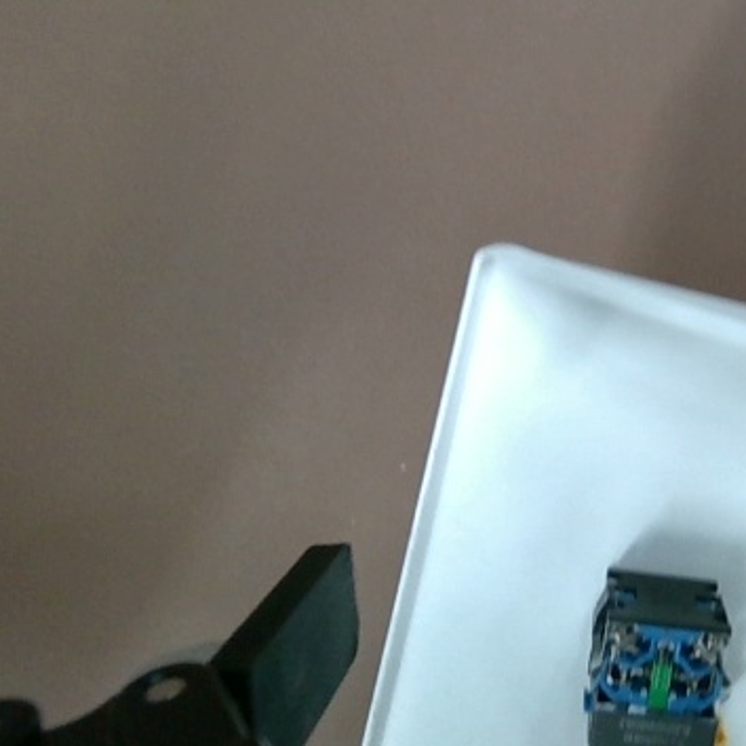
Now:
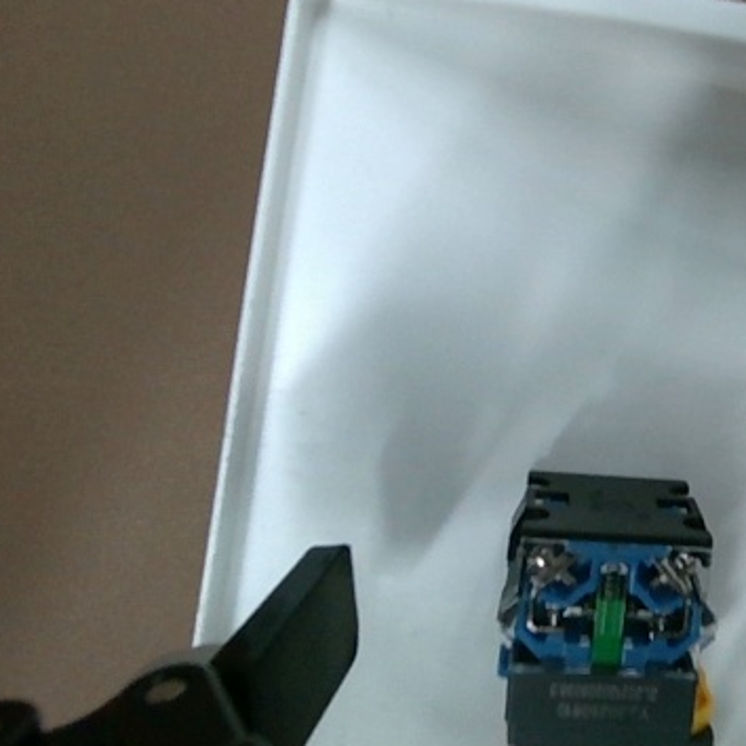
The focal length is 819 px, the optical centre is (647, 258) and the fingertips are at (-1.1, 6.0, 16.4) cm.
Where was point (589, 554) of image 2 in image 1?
[650, 634]
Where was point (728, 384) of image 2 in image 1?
out of view
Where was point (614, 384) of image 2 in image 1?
[668, 516]
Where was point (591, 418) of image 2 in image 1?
[651, 538]
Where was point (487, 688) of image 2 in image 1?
[574, 719]
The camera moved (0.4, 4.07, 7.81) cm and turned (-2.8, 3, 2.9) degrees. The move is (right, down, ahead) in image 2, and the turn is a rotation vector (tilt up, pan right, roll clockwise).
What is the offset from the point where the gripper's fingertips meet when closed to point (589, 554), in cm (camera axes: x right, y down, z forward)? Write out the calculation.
Match in image 1: (650, 634)
Lens distortion: small
Corrected for the turn = (650, 634) rotated by (2.8, -3, -2.9) degrees = (625, 587)
Disparity in x = 625 - 589 = 36 px
Pixels from centre = 625 - 647 = -22 px
Depth = (focal length * move right - pixels from centre * move ahead) / disparity = (819 * 0.4 - (-22) * 7.81) / 36 = (327.6 - (-171.82)) / 36 = 499.42 / 36 = 13.9 cm
Right of the camera = (x - centre x) * depth / focal length = (589 - 647) * 13.9 / 819 = -1.0 cm
Down from the camera = (y - centre y) * depth / focal length = (554 - 258) * 13.9 / 819 = 5.0 cm
From the fingertips = (right, down, depth) - fingertips = (-1.0, 5.0, 13.9) - (-1.1, 6.0, 16.4) = (0.1, -1.0, -2.5) cm
Is that point where the fingertips would close? maybe
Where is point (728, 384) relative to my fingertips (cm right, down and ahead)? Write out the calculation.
Match in image 1: out of view, so can't triangulate
Depth by eye: about 16.6 cm
Right of the camera = (x - centre x) * depth / focal length = (728 - 647) * 16.6 / 819 = 1.6 cm
Down from the camera = (y - centre y) * depth / focal length = (384 - 258) * 16.6 / 819 = 2.6 cm
From the fingertips = (right, down, depth) - fingertips = (1.6, 2.6, 16.6) - (-1.1, 6.0, 16.4) = (2.7, -3.4, 0.2) cm
Is that point where the fingertips would close? no
